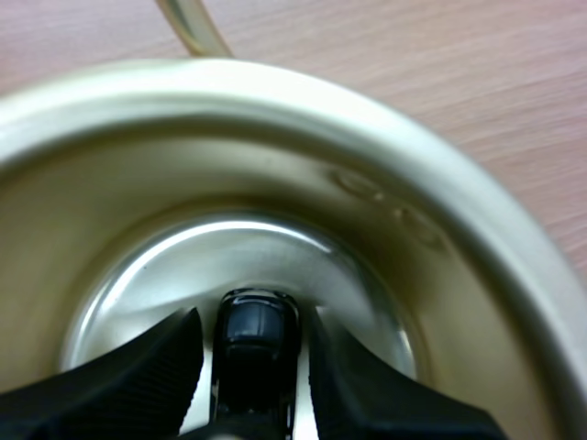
| d(the surface at x=130, y=54, the surface at x=294, y=93) | 0.104 meters |
| viewer distance to the small black car | 0.102 meters |
